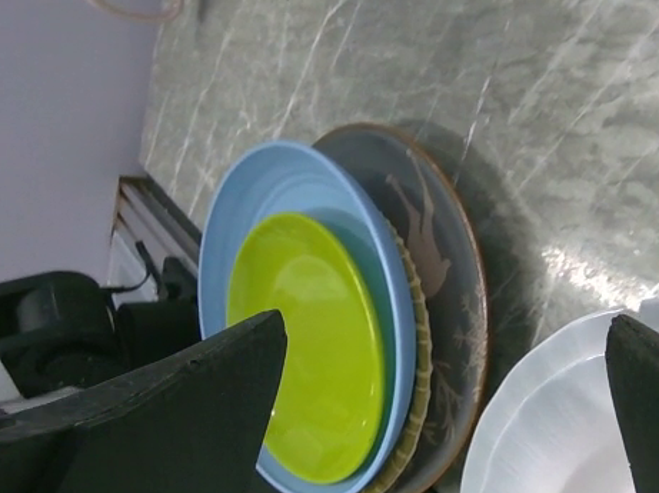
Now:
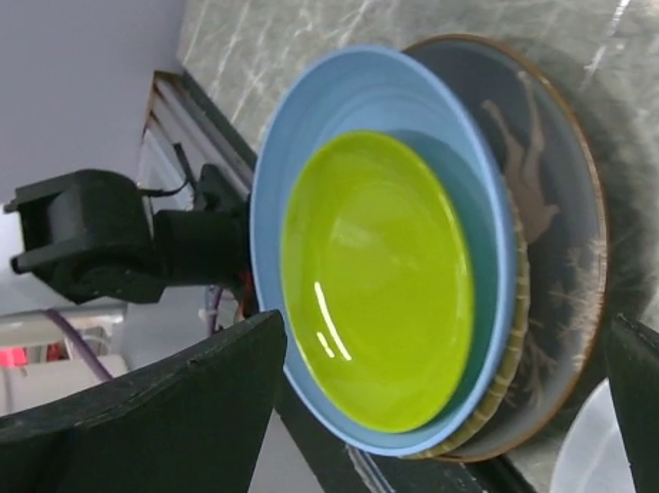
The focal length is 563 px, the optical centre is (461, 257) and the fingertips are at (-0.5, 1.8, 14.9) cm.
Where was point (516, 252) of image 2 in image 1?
[414, 303]
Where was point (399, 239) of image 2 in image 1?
[320, 305]
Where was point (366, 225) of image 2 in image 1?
[293, 296]
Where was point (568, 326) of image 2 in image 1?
[468, 363]
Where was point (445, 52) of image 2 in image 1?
[350, 138]
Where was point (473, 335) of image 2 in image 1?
[385, 382]
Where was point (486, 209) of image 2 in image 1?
[387, 269]
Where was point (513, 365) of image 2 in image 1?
[424, 403]
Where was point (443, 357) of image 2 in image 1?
[364, 407]
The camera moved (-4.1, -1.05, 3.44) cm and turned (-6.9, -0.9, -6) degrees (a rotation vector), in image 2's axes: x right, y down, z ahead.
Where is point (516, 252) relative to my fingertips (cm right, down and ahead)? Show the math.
Match in image 1: (414, 303)
Lens distortion: small
Corrected for the turn = (414, 303) rotated by (6.9, 0.9, 6) degrees = (422, 231)
Disparity in x = 422 - 516 = -94 px
Pixels from centre = 422 - 461 = -39 px
Depth = (focal length * move right - pixels from centre * move ahead) / disparity = (563 * (-4.1) - (-39) * 3.44) / (-94) = (-2308.3 - (-134.16)) / (-94) = -2174.14 / (-94) = 23.1 cm
Right of the camera = (x - centre x) * depth / focal length = (516 - 461) * 23.1 / 563 = 2.3 cm
Down from the camera = (y - centre y) * depth / focal length = (252 - 257) * 23.1 / 563 = -0.2 cm
Offset = (right, down, depth) - fingertips = (2.3, -0.2, 23.1) - (-0.5, 1.8, 14.9) = (2.8, -2.0, 8.2) cm
Between the fingers? no
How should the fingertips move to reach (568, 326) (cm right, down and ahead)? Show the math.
Match in image 1: (468, 363)
Lens distortion: small
Corrected for the turn = (468, 363) rotated by (6.9, 0.9, 6) degrees = (469, 295)
Disparity in x = 469 - 568 = -99 px
Pixels from centre = 469 - 461 = 8 px
Depth = (focal length * move right - pixels from centre * move ahead) / disparity = (563 * (-4.1) - 8 * 3.44) / (-99) = (-2308.3 - 27.52) / (-99) = -2335.82 / (-99) = 23.6 cm
Right of the camera = (x - centre x) * depth / focal length = (568 - 461) * 23.6 / 563 = 4.5 cm
Down from the camera = (y - centre y) * depth / focal length = (326 - 257) * 23.6 / 563 = 2.9 cm
Offset = (right, down, depth) - fingertips = (4.5, 2.9, 23.6) - (-0.5, 1.8, 14.9) = (5.0, 1.1, 8.7) cm
Between the fingers? no
